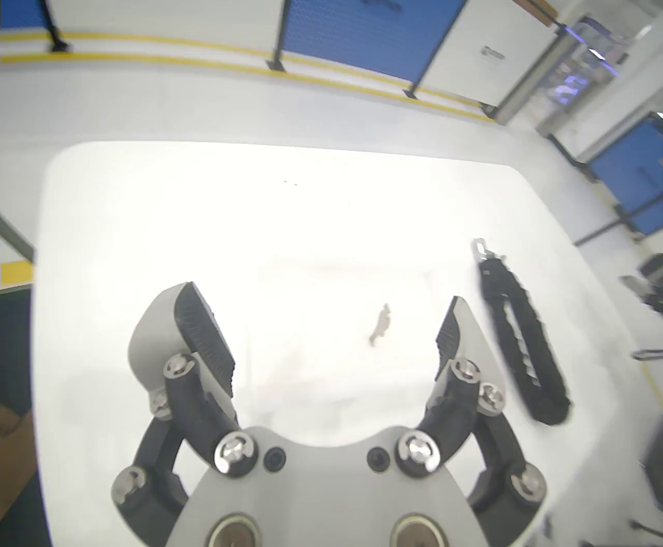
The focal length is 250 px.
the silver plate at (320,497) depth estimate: 5.1cm
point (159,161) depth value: 29.3cm
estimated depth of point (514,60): 236.8cm
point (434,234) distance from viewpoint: 41.3cm
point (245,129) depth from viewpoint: 154.8cm
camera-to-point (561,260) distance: 54.5cm
